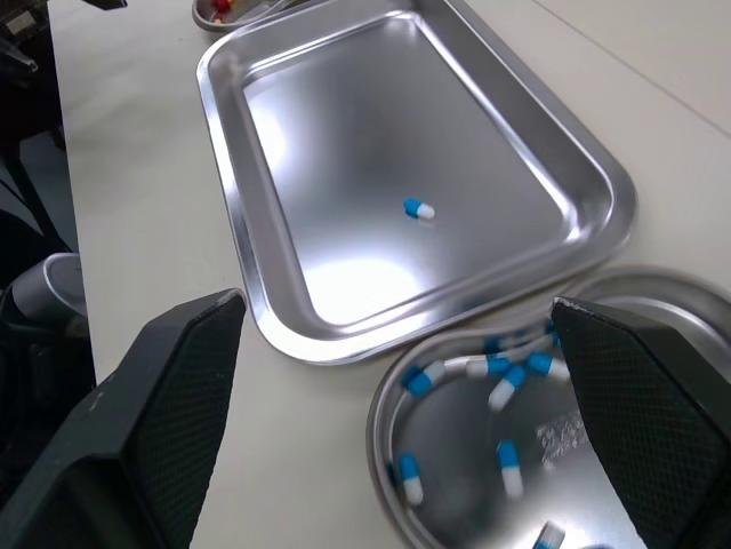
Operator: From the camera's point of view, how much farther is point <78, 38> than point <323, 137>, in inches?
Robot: 5.7 inches, approximately.
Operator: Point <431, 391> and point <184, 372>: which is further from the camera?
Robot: That's point <431, 391>.
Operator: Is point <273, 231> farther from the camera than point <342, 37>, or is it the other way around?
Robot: Point <342, 37> sits farther back.
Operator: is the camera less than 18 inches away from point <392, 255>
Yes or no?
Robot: yes
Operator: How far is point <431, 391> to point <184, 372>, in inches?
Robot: Just about 6.5 inches.
